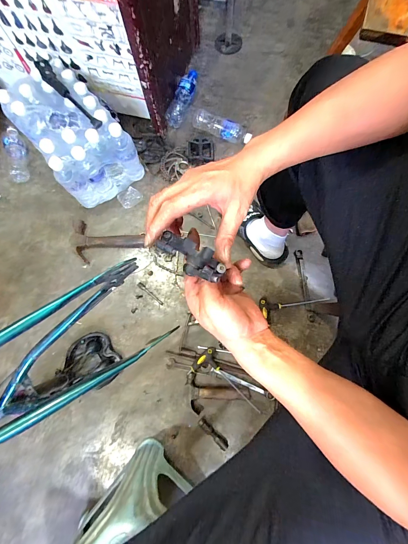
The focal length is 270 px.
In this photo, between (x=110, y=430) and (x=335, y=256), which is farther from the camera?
(x=110, y=430)

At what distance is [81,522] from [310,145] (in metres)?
0.927

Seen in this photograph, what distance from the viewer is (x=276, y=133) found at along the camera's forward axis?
0.326m

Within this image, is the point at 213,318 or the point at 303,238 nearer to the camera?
the point at 213,318

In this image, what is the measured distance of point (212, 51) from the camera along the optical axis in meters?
1.018

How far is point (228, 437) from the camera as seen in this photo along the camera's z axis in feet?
2.415

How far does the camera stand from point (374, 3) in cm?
52.4

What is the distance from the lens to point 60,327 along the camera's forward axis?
45.2cm

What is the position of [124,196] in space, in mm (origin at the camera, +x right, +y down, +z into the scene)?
(-268, -256, 884)

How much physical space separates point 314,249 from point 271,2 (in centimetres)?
110.4

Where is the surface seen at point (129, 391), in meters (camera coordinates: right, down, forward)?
(-0.208, 0.332, 0.755)

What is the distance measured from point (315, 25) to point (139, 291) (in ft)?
4.076

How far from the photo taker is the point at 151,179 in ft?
2.948

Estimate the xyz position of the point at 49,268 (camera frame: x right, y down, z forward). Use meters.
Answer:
(-0.493, -0.013, 0.839)

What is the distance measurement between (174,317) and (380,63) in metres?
0.703

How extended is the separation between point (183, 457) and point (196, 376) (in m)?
0.208

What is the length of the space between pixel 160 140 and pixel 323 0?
0.924m

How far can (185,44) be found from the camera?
90.5cm

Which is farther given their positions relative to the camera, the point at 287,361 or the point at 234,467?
the point at 234,467

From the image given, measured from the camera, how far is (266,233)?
2.325 ft

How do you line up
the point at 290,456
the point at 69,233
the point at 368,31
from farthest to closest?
the point at 69,233, the point at 368,31, the point at 290,456

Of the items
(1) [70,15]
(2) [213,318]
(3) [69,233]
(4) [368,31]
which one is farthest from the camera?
(3) [69,233]

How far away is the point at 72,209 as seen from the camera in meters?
0.871
